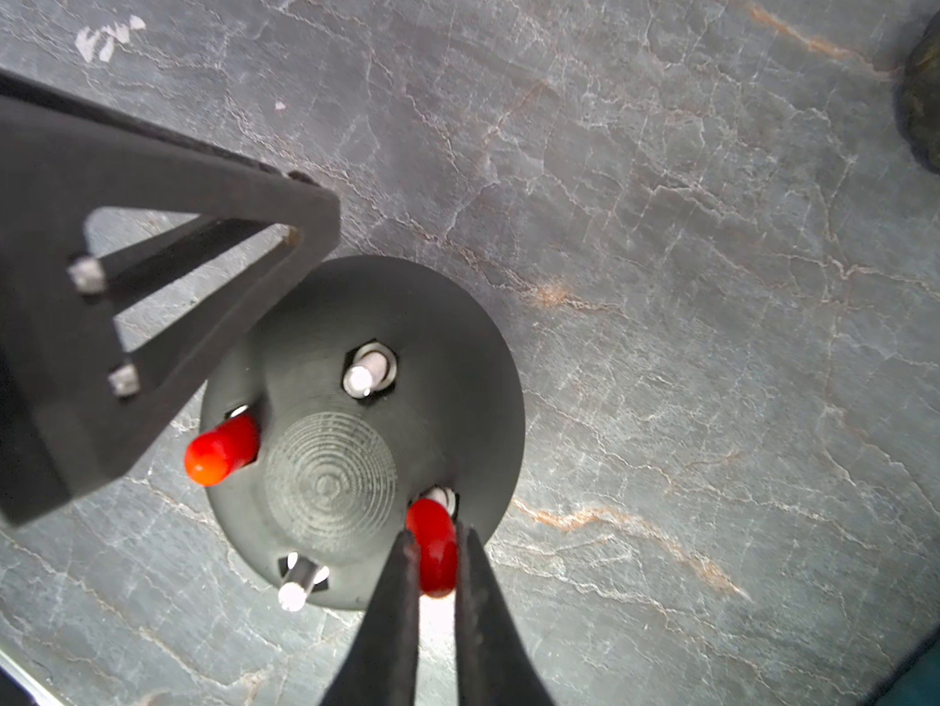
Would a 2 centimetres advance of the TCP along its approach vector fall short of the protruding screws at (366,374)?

Yes

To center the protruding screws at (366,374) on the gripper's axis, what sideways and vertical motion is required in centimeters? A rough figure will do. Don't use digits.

Left: two centimetres / up: two centimetres

